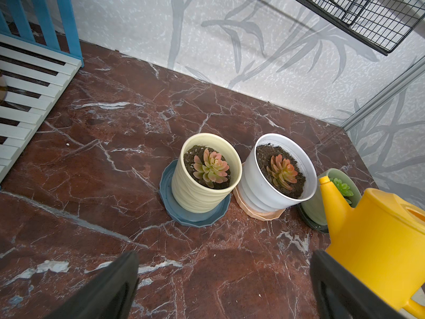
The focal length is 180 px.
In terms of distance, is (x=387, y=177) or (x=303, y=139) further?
(x=387, y=177)

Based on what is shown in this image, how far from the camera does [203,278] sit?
284 millimetres

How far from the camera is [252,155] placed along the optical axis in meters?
0.308

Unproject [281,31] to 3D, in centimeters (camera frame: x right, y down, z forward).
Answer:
(20.1, -34.5, 50.0)

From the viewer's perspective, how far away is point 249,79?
0.608 meters

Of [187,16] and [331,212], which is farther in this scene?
[187,16]

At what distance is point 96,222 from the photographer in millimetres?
274

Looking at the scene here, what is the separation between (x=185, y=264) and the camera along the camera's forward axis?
285 mm

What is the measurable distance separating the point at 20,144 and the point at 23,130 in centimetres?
2.4

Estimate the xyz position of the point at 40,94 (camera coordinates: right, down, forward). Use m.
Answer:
(-0.299, -0.105, 0.329)

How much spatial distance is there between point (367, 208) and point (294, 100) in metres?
0.564

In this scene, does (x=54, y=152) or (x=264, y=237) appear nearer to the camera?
(x=54, y=152)

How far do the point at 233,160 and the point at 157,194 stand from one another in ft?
0.481

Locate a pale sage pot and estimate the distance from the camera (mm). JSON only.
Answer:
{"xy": [313, 209], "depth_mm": 399}

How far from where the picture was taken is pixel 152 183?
1.095ft

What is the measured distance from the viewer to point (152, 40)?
497 mm

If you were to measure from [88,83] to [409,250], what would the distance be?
58.0 centimetres

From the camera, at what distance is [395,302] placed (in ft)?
0.660
